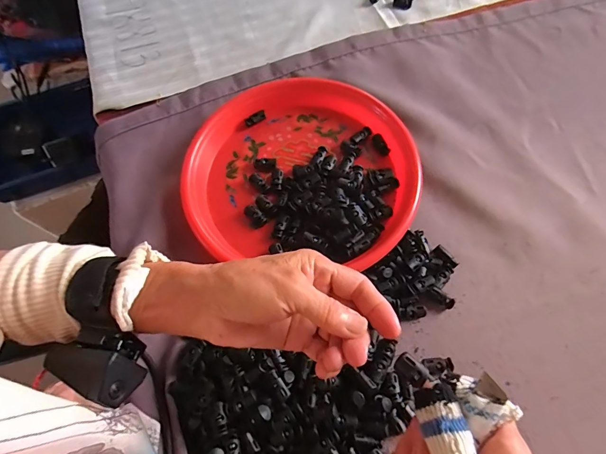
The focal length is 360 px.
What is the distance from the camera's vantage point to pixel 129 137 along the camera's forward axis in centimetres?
45.3

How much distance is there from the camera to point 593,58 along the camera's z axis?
0.473 metres

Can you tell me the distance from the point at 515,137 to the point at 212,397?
1.430 feet

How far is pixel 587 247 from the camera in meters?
0.372

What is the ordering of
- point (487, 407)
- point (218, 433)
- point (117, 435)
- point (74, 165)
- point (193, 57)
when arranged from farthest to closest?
point (74, 165) > point (193, 57) > point (218, 433) > point (117, 435) > point (487, 407)

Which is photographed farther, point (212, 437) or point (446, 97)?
point (446, 97)

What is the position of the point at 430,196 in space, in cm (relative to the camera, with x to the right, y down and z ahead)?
(14.4, -3.5, 40.5)

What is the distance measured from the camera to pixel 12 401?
19.2cm

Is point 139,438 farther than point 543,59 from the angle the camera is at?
No

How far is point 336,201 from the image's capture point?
0.380m

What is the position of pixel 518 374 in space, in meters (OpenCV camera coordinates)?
(0.198, 0.136, 0.330)

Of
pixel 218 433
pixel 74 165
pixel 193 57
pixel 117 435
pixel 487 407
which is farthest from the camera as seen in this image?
pixel 74 165

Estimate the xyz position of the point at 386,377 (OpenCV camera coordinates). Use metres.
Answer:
(0.074, 0.134, 0.320)

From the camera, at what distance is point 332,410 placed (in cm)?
29.8

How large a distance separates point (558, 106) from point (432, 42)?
180 millimetres

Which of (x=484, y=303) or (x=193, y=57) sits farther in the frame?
(x=193, y=57)

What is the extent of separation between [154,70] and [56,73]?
21.24 inches

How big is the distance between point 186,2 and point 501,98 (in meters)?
0.485

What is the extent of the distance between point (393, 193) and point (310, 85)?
0.169 metres

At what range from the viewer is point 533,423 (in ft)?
1.032

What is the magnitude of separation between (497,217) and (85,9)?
673 mm

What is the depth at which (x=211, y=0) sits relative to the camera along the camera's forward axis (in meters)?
0.563

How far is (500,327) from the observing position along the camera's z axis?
0.348m
